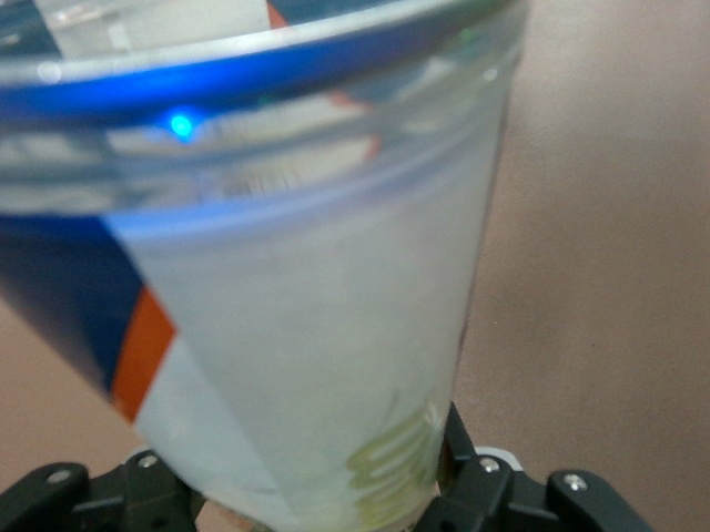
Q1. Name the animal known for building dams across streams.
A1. The beaver

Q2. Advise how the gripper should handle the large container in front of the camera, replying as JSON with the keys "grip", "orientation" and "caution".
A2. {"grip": "gentle, even pressure on both sides", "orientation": "keep upright in case it holds something", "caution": "avoid squeezing hard, as the walls may flex or crack"}

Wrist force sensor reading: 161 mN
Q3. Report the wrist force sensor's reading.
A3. The wrist force sensor reads 161 mN.

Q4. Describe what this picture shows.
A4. A blurry close-up shows a tapered, cup-like container with a shiny rim and dark blue, orange and whitish sides above black gripper fingers, against a plain brownish surface.

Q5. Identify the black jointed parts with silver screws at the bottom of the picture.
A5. They are the fingers of the gripper.

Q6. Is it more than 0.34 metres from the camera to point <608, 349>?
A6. no

